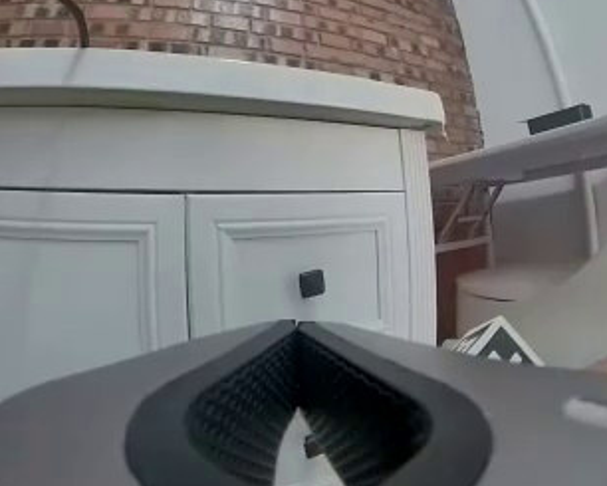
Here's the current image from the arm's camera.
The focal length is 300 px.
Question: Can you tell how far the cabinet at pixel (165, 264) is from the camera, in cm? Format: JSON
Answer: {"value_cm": 30.7}

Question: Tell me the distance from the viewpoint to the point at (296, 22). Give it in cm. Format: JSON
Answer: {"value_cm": 81.5}

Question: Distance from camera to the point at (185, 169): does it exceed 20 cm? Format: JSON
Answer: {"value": true}

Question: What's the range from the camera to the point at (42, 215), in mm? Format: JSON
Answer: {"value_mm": 254}

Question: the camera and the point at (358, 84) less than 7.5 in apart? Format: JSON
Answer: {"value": false}

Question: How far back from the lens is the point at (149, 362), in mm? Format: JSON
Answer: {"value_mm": 83}

